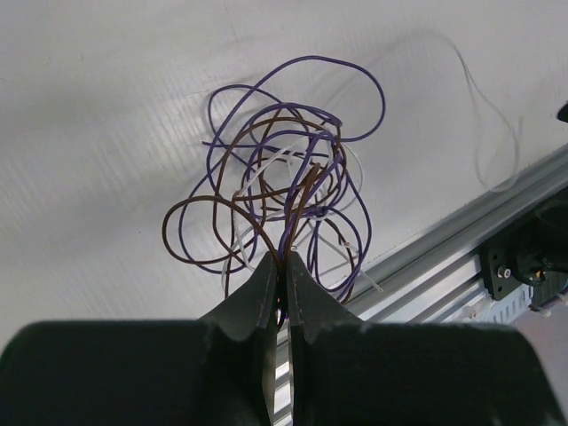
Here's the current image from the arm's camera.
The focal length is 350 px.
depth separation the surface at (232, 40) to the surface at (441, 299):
12.5 centimetres.
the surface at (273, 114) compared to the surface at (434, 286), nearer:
The surface at (273, 114).
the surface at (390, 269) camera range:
30.1 centimetres.
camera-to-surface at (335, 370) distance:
3.1 centimetres.
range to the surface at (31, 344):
3.2 centimetres.
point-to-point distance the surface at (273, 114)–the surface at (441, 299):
24.7 centimetres.
